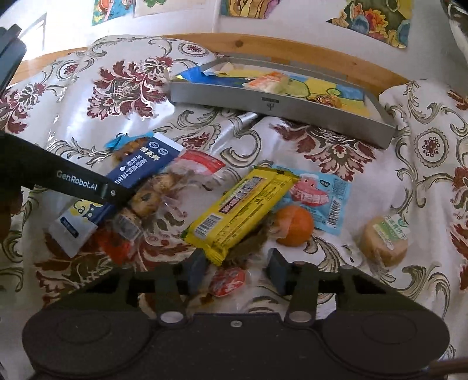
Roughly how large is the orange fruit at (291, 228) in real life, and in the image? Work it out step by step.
Real size ≈ 3.7 cm
Edge pixels: (286, 246), (299, 206)
Apparent size = √((299 - 286)² + (246 - 206)²) = 42 px
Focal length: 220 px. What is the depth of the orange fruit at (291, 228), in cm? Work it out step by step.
Distance = focal length · real size / apparent size = 220 · 3.7 / 42 = 19.4 cm
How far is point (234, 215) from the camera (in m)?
0.179
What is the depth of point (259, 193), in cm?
19.1
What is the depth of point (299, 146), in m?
0.254
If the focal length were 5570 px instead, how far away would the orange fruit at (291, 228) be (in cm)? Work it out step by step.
Distance = focal length · real size / apparent size = 5570 · 3.7 / 42 = 490.7 cm
